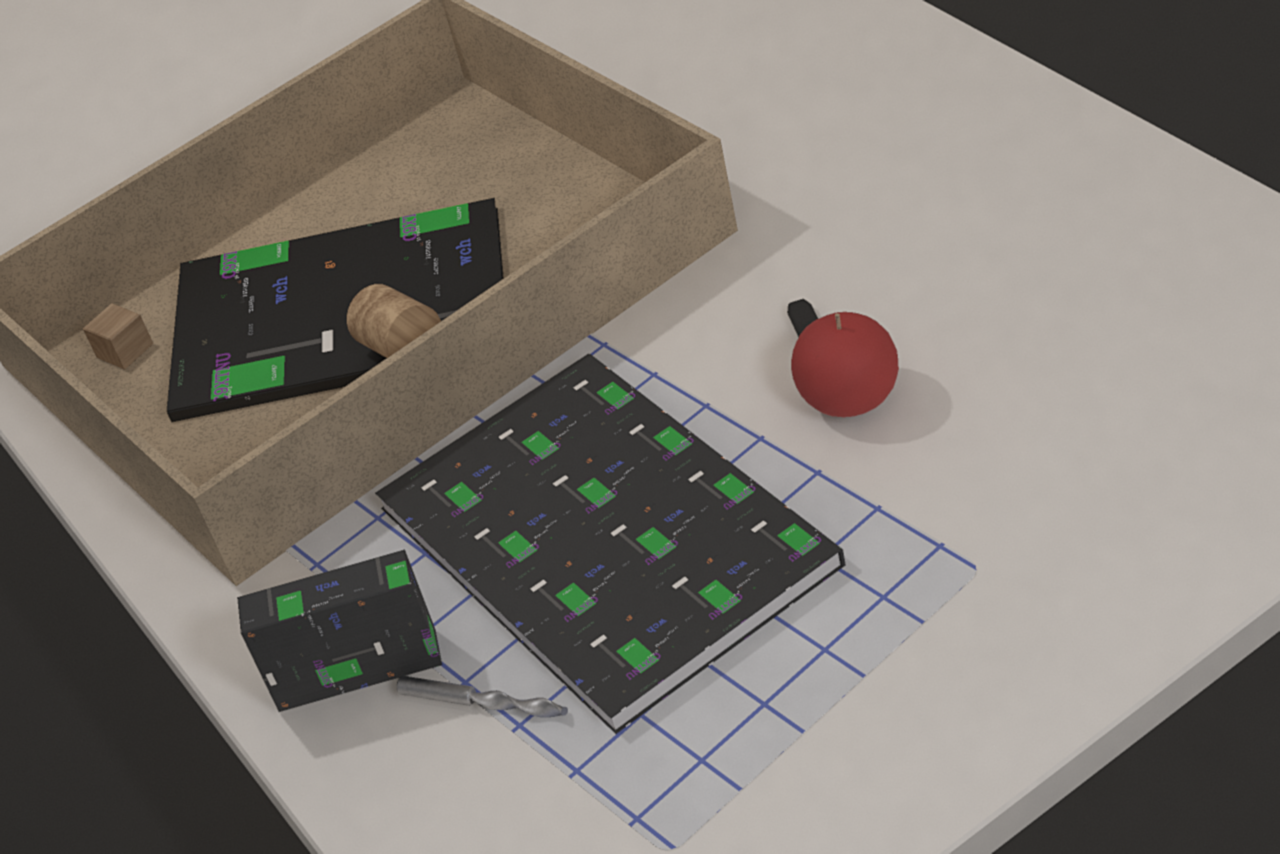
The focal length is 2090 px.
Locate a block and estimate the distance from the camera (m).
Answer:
[118,336], 1.357 m

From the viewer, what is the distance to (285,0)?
1.67 m

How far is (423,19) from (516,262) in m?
0.23

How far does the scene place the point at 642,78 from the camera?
1.51 m

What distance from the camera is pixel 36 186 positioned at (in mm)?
1548

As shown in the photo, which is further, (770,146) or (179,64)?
(179,64)

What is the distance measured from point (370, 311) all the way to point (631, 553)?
9.91 inches

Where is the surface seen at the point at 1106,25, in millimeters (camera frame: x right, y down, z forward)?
(574, -494, 2576)

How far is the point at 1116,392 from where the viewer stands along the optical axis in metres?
1.20

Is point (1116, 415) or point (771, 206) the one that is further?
point (771, 206)

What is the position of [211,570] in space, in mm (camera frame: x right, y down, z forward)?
(-251, 84, 1229)

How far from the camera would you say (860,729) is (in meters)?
1.06

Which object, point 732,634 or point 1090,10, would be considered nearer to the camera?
point 732,634

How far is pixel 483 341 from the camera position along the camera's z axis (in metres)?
1.26

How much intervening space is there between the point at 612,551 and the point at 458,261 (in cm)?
29.6

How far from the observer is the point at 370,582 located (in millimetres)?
1102

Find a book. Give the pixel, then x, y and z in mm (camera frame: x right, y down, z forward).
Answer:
(304, 300), at (-220, -83, 1374)

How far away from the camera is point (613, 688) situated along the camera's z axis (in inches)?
43.00

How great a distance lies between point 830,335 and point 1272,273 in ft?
0.91
